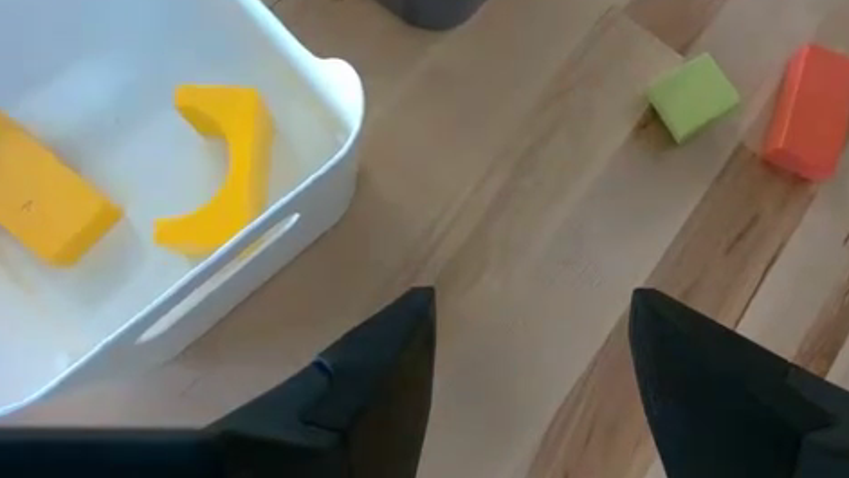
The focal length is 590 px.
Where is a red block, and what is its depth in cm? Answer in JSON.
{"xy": [806, 132], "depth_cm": 26.7}
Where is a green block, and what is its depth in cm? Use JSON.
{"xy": [694, 94], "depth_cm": 26.2}
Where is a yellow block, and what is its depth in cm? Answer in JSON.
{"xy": [6, 172], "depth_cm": 21.6}
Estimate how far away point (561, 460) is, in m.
0.234
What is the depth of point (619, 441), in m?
0.238
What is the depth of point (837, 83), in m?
0.275
